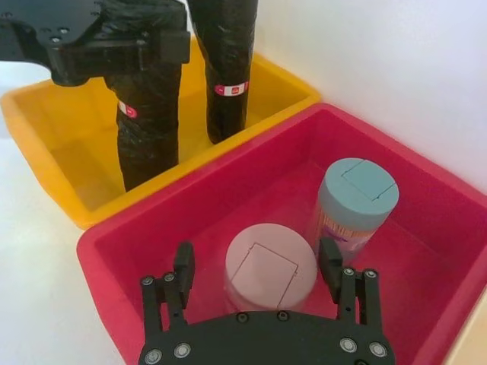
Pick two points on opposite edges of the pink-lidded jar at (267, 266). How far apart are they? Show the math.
Real span ≈ 4.8 cm
Endpoints: (225, 266), (316, 266)
Span in pixels = 316 − 225 = 91 px
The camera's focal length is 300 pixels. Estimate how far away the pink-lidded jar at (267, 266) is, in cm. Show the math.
Depth = focal length × real span ÷ span in pixels = 300 × 4.8 ÷ 91 = 15.8 cm
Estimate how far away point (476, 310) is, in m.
0.154
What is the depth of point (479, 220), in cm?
21.6
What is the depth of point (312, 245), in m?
0.239
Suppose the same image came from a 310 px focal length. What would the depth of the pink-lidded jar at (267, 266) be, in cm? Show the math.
Depth = focal length × real span ÷ span in pixels = 310 × 4.8 ÷ 91 = 16.4 cm
